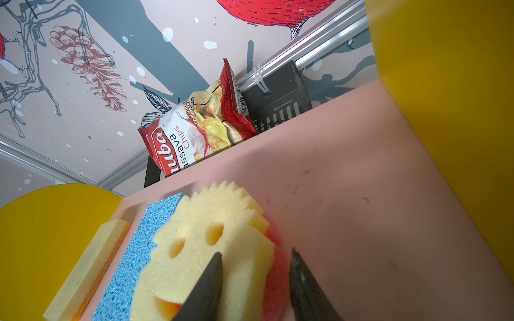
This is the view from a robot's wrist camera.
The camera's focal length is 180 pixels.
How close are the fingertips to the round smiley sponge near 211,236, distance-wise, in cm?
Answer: 3.5
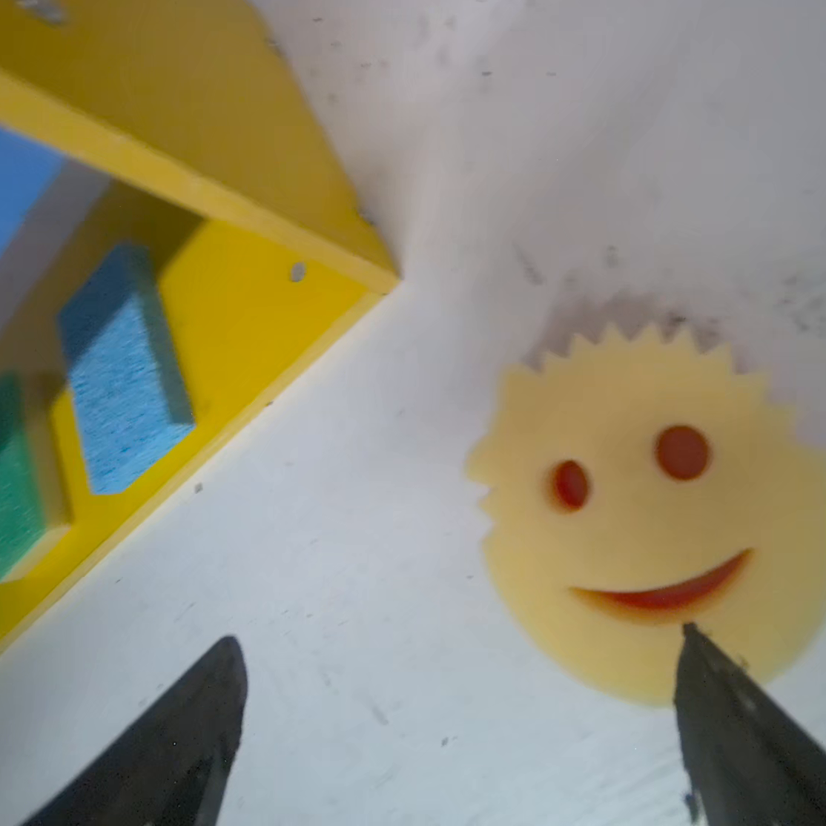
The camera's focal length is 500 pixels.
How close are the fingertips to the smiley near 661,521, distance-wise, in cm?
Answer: 7.4
